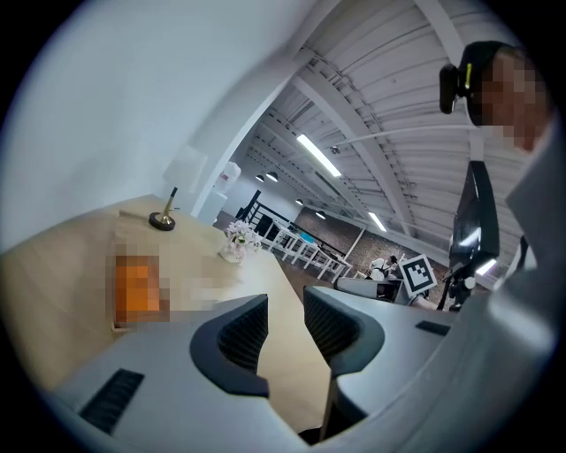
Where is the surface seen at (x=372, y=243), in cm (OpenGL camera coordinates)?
(303.7, -69.9, -413.0)

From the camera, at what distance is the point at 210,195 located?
63.92 inches

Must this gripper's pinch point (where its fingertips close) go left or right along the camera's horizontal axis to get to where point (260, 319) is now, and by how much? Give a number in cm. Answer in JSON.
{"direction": "left", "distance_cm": 2.7}

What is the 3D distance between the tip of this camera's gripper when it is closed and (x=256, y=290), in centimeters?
51.3

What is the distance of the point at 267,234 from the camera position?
3.882m

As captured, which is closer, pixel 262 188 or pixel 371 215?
pixel 371 215

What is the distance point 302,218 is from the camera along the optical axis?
505.7 centimetres

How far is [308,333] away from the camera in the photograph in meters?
0.441

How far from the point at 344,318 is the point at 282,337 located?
452 millimetres

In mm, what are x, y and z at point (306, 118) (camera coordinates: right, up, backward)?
(428, 2146, -2277)

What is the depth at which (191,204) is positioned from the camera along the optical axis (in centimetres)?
102.6

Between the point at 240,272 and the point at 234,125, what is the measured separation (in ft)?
3.844

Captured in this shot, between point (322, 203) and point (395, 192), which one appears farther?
point (322, 203)

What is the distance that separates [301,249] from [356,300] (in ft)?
12.114

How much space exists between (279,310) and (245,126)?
1.463 m

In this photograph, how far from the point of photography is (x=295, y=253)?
12.257 ft

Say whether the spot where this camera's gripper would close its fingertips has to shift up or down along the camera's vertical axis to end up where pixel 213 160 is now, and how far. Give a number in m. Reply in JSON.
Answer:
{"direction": "up", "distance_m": 0.591}

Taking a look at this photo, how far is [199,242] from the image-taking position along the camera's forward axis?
593mm

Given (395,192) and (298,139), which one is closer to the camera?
(298,139)

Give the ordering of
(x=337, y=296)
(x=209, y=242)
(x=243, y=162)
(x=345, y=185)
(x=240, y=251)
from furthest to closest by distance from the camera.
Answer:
(x=243, y=162) → (x=345, y=185) → (x=209, y=242) → (x=240, y=251) → (x=337, y=296)

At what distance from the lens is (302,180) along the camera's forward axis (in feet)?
15.319

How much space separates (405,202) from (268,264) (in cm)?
371.2

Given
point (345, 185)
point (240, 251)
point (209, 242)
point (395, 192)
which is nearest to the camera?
point (240, 251)

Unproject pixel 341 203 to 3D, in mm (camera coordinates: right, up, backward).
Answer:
(2055, 753, -4612)

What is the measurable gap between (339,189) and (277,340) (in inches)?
170.74

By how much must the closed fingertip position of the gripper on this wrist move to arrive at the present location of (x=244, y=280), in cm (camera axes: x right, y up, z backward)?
(-19.0, -20.2, -44.4)

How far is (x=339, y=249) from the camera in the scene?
446.3cm
